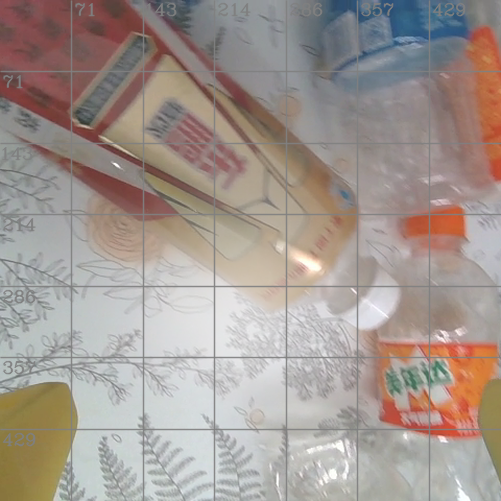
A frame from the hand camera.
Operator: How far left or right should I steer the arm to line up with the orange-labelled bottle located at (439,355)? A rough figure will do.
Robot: Right 8 cm.
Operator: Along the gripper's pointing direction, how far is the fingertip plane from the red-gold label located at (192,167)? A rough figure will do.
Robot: ~6 cm.
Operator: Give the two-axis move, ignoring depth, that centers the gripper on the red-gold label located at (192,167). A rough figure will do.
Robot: Left 3 cm, up 4 cm.
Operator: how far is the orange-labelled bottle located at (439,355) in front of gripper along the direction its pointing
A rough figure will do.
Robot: ~8 cm.
